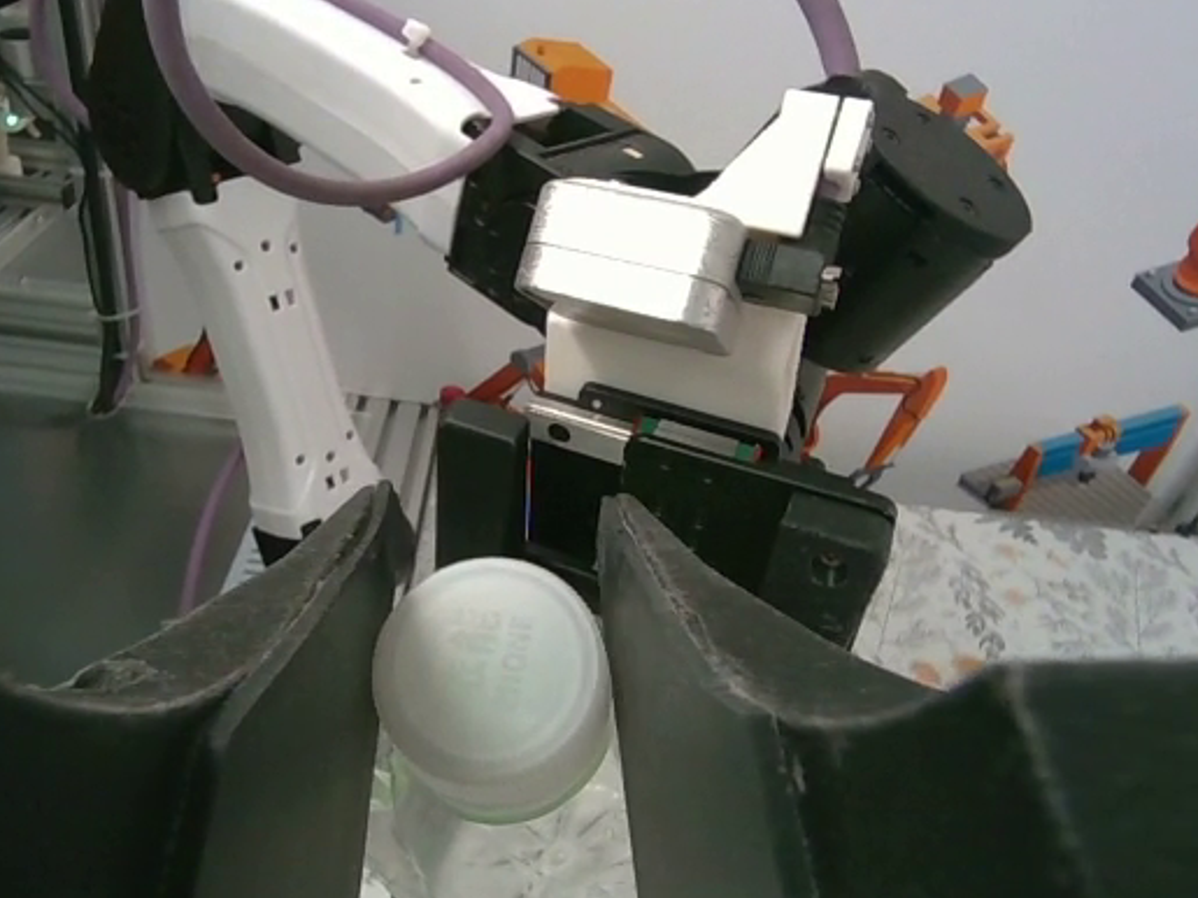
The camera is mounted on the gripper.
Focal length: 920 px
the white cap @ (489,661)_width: 3.0 cm
